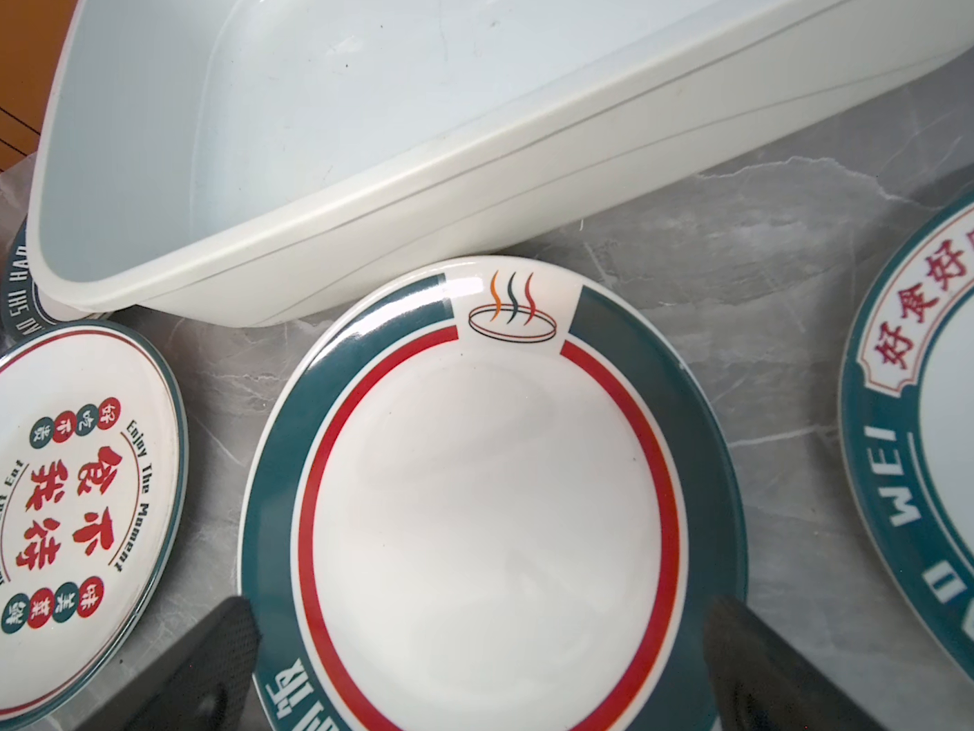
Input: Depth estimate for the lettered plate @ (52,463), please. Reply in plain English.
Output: The camera is separated from the lettered plate @ (52,463) by 30.2 cm.
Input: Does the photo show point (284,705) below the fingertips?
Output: Yes.
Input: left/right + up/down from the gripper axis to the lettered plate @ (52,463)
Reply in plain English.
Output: The in-plane displacement from the gripper axis to the lettered plate @ (52,463) amounts to 27.2 cm to the left and 10.8 cm down.
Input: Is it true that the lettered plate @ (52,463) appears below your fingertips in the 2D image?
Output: No.
